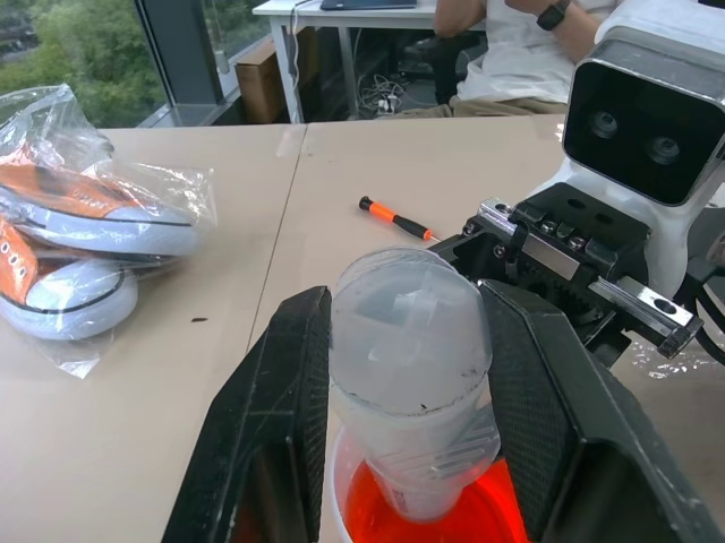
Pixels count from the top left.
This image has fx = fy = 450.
From this vantage point, how far off is the seated person located at (510, 45)? I need it in cm. -> 100.1 centimeters
Depth to the spot at pixel (677, 123), please. I need it in cm. -> 11.1 centimeters
The spot at pixel (644, 130) closer than the spot at pixel (278, 226)? True or false? -> true
How far apart, point to point, are the spot at pixel (278, 226) and the seated person located at (510, 45)? I need it in cm. -> 83.5 centimeters
What depth would a depth sensor at the camera report for the spot at pixel (308, 165)? I need it in cm. -> 53.1 centimeters
Determine whether the spot at pixel (186, 361) is positioned farther from the camera than the spot at pixel (656, 103). True or false? -> true
Let me know the depth of the spot at pixel (502, 22). I need it in cm. -> 102.0 centimeters
